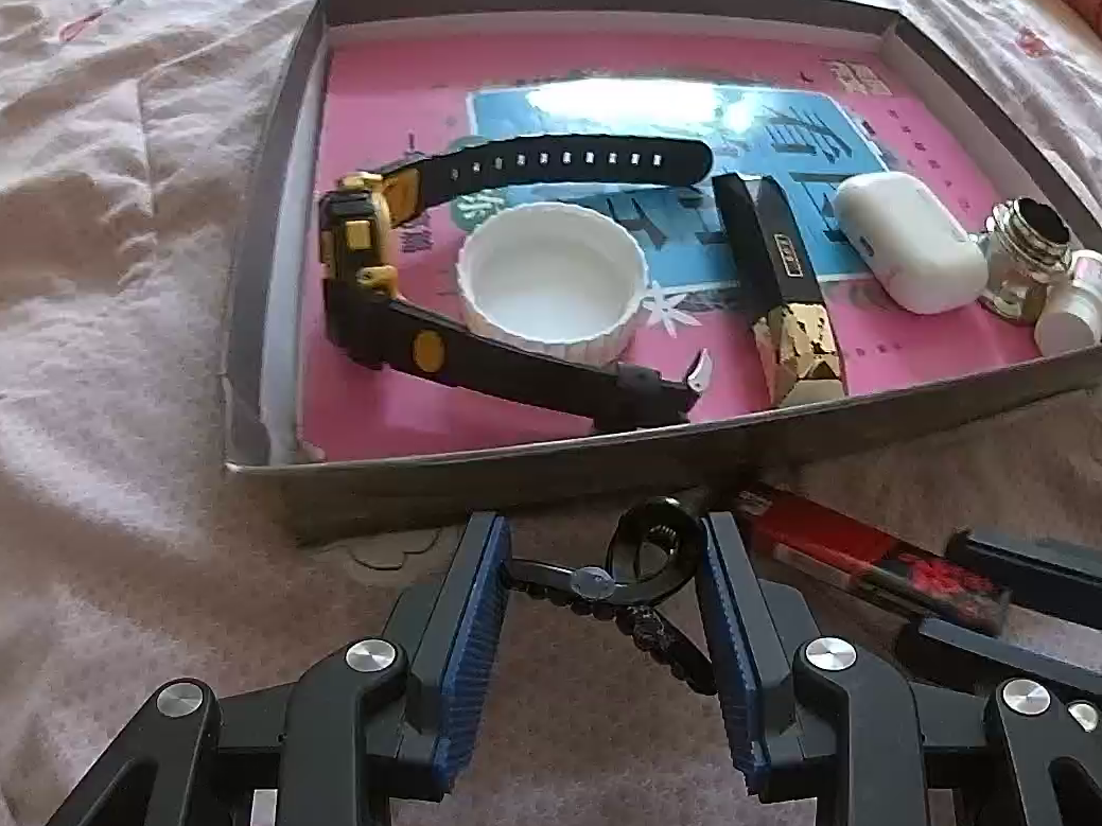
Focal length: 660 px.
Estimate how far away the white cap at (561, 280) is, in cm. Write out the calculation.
Physical size ~ 5.0 cm
Opposite edges: (459, 251), (642, 303)
Apparent size = sqrt((642 - 459)**2 + (303 - 251)**2) = 190 px
Depth = focal length * physical size / apparent size = 660 * 5.0 / 190 = 17.4 cm
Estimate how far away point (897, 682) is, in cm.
7.1
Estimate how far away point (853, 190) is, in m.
0.209
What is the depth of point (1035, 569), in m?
0.124
